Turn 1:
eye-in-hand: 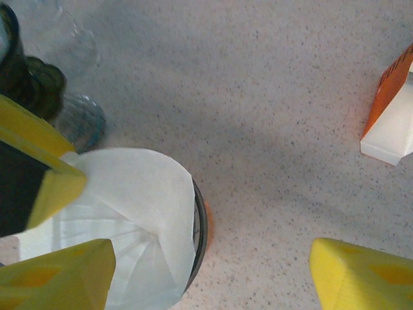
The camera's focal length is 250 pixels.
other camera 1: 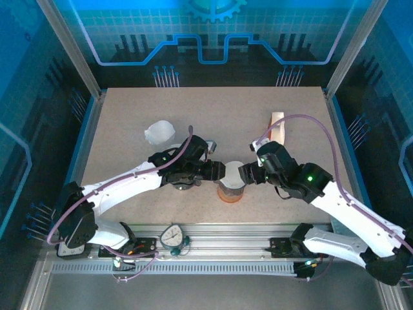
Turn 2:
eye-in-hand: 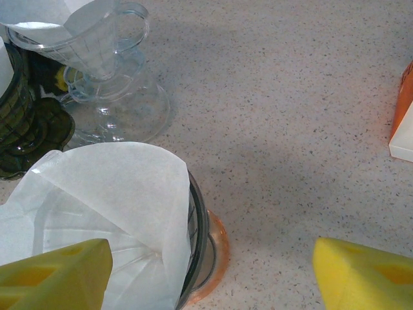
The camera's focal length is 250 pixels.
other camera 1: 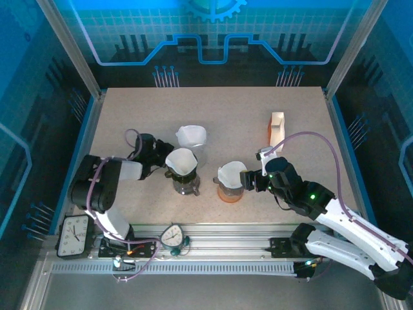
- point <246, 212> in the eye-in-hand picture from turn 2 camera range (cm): 29
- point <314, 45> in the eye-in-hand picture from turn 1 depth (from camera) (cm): 38
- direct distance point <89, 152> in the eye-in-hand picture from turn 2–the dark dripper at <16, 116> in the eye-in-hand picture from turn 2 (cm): 15
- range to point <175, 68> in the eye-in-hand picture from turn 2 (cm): 41
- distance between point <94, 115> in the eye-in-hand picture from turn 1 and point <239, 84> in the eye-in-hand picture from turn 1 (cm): 21
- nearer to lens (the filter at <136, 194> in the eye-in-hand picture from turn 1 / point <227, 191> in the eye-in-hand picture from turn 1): filter at <136, 194> in the eye-in-hand picture from turn 1
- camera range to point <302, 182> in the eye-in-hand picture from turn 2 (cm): 29
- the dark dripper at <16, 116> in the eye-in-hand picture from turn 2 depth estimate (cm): 23
